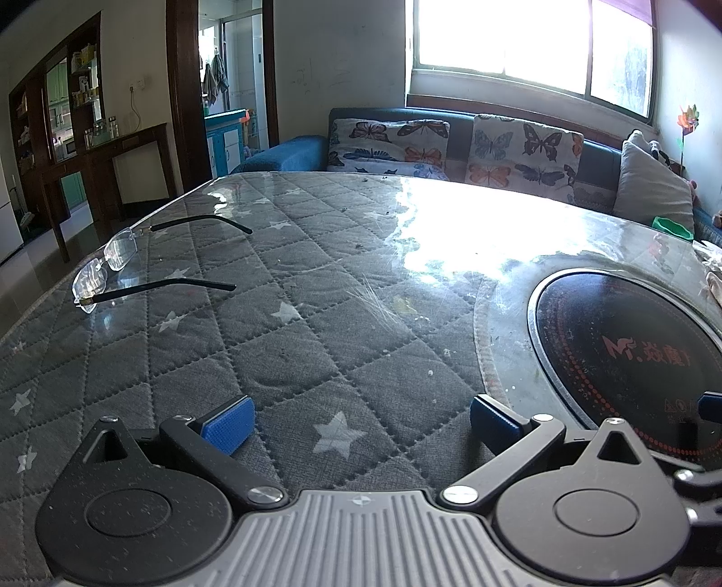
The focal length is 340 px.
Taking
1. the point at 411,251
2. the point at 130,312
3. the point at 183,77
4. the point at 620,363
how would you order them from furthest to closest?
the point at 183,77, the point at 411,251, the point at 130,312, the point at 620,363

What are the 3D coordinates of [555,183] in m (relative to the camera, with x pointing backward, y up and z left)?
(-1.401, 0.681, -0.979)

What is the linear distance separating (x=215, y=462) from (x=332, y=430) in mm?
86

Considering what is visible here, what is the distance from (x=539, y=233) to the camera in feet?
1.109

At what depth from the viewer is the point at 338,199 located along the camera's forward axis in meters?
0.403

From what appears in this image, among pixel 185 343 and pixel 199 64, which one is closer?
pixel 185 343

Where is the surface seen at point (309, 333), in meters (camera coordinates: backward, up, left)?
(-0.203, -0.010, 0.033)

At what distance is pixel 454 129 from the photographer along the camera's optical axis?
149.6 cm

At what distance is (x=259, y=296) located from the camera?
235 millimetres

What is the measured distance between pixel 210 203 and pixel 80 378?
32.0 centimetres

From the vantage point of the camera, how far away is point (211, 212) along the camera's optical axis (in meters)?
0.382

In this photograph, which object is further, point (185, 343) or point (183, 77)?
point (183, 77)

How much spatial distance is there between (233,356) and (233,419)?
0.075 meters

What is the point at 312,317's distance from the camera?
0.216 meters

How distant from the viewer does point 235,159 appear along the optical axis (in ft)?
9.724

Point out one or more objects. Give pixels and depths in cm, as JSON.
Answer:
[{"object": "cooktop", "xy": [632, 356], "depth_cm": 18.7}, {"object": "grey quilted star-pattern table cover", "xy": [279, 343], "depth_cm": 19.6}]

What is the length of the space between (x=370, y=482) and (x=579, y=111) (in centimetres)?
276.5

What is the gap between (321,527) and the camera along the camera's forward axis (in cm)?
5.0
